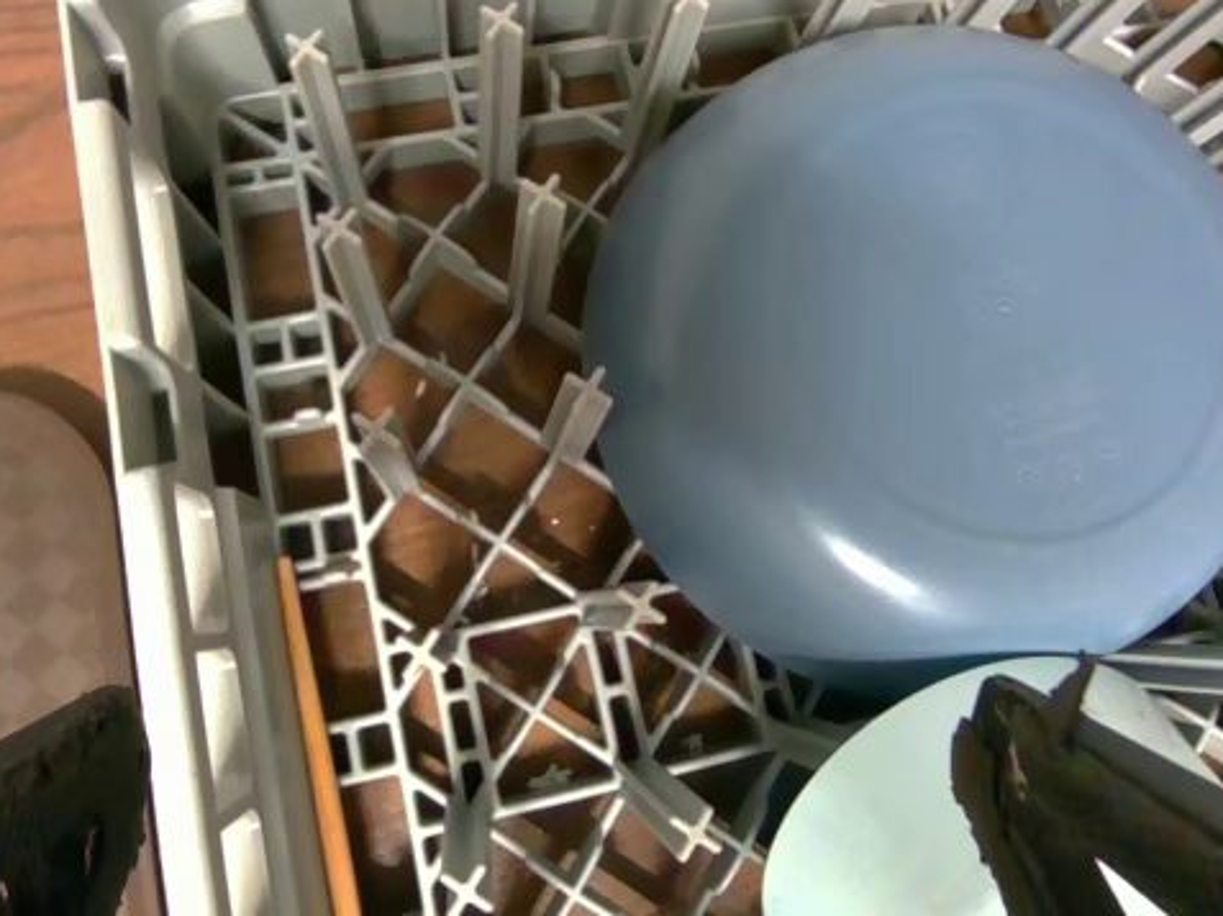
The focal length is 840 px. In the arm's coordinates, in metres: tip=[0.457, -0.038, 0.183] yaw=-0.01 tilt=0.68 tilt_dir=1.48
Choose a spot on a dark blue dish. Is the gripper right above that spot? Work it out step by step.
Dark blue dish: at (931, 327)
Spot straight below the gripper: (505, 698)
Error right in the image ≈ 0.101 m
Error up in the image ≈ 0.090 m
Image right, in the arm's axes = (cos(yaw), sin(yaw)) = (cos(-0.01), sin(-0.01)) = (1.000, -0.010)
Image up, in the arm's axes = (-sin(yaw), cos(yaw)) = (0.010, 1.000)
Move = error right × image right + error up × image up = 0.101 × (1.000, -0.010) + 0.090 × (0.010, 1.000) = (0.102, 0.089) m
Goal = tip + move = (0.457, -0.038) + (0.102, 0.089) = (0.559, 0.051) m
Length of the move = √(0.102² + 0.089²) = 0.135 m
Lined up (within 0.02 m)? 0.135 ≥ 0.02, so no
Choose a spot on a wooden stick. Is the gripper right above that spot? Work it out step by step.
Wooden stick: at (316, 737)
Spot straight below the gripper: (505, 698)
Error right in the image ≈ -0.057 m
Error up in the image ≈ -0.012 m
Image right, in the arm's axes = (cos(yaw), sin(yaw)) = (cos(-0.01), sin(-0.01)) = (1.000, -0.010)
Image up, in the arm's axes = (-sin(yaw), cos(yaw)) = (0.010, 1.000)
Move = error right × image right + error up × image up = -0.057 × (1.000, -0.010) + (-0.012) × (0.010, 1.000) = (-0.057, -0.011) m
Goal = tip + move = (0.457, -0.038) + (-0.057, -0.011) = (0.400, -0.049) m
Length of the move = √((-0.057)² + (-0.011)²) = 0.058 m
Lined up (within 0.02 m)? 0.058 ≥ 0.02, so no
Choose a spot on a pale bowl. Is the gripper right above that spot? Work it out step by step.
Pale bowl: at (919, 814)
Spot straight below the gripper: (505, 698)
Error right in the image ≈ 0.090 m
Error up in the image ≈ -0.022 m
Image right, in the arm's axes = (cos(yaw), sin(yaw)) = (cos(-0.01), sin(-0.01)) = (1.000, -0.010)
Image up, in the arm's axes = (-sin(yaw), cos(yaw)) = (0.010, 1.000)
Move = error right × image right + error up × image up = 0.090 × (1.000, -0.010) + (-0.022) × (0.010, 1.000) = (0.090, -0.023) m
Goal = tip + move = (0.457, -0.038) + (0.090, -0.023) = (0.547, -0.061) m
Length of the move = √(0.090² + (-0.023)²) = 0.093 m
Lined up (within 0.02 m)? 0.093 ≥ 0.02, so no
